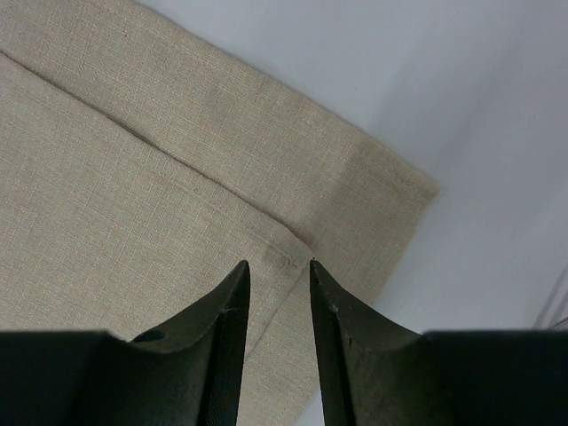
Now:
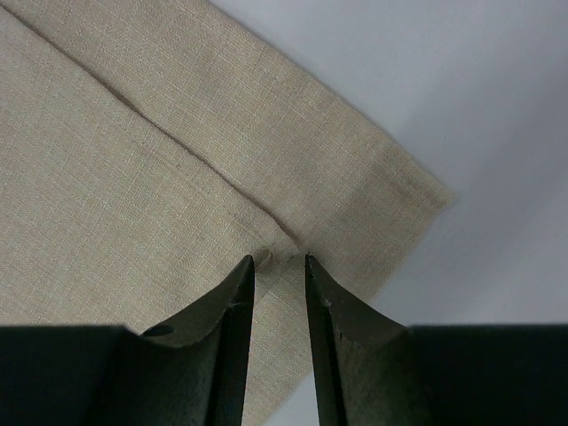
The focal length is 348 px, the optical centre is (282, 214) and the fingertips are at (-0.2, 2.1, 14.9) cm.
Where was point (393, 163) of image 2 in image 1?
[386, 166]
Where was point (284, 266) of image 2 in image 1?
[302, 270]
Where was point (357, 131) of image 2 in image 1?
[352, 142]
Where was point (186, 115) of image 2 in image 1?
[199, 144]
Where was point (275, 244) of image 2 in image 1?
[291, 250]
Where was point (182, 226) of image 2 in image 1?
[204, 244]
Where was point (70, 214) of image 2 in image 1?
[96, 246]
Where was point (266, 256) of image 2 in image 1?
[284, 263]
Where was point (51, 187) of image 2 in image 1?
[76, 224]
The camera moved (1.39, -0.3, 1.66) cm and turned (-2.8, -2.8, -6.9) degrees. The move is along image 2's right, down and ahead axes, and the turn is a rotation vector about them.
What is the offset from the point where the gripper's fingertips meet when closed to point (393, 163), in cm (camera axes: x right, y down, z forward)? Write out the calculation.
In image 1: (386, 166)
Lens distortion: small
Without the rotation = (386, 166) rotated by (2.8, 2.8, 6.9) degrees = (412, 162)
Disparity in x = 412 - 393 = 19 px
Pixels from centre = 412 - 282 = 130 px
Depth = (focal length × move right - pixels from centre × move ahead) / disparity = (348 × 1.39 - 130 × 1.66) / 19 = (483.72 - 215.8) / 19 = 267.92 / 19 = 14.1 cm
Right of the camera = (x - centre x) × depth / focal length = (393 - 282) × 14.1 / 348 = 4.5 cm
Down from the camera = (y - centre y) × depth / focal length = (163 - 214) × 14.1 / 348 = -2.1 cm
Offset = (right, down, depth) - fingertips = (4.5, -2.1, 14.1) - (-0.2, 2.1, 14.9) = (4.7, -4.2, -0.8) cm
Between the fingers? no
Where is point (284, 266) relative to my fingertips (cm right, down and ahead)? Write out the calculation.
In image 1: (302, 270)
Lens distortion: small
Without the rotation = (302, 270) rotated by (2.8, 2.8, 6.9) degrees = (313, 256)
Disparity in x = 313 - 284 = 29 px
Pixels from centre = 313 - 282 = 31 px
Depth = (focal length × move right - pixels from centre × move ahead) / disparity = (348 × 1.39 - 31 × 1.66) / 29 = (483.72 - 51.46) / 29 = 432.26 / 29 = 14.9 cm
Right of the camera = (x - centre x) × depth / focal length = (284 - 282) × 14.9 / 348 = 0.1 cm
Down from the camera = (y - centre y) × depth / focal length = (266 - 214) × 14.9 / 348 = 2.2 cm
Offset = (right, down, depth) - fingertips = (0.1, 2.2, 14.9) - (-0.2, 2.1, 14.9) = (0.3, 0.1, 0.0) cm
Between the fingers? yes
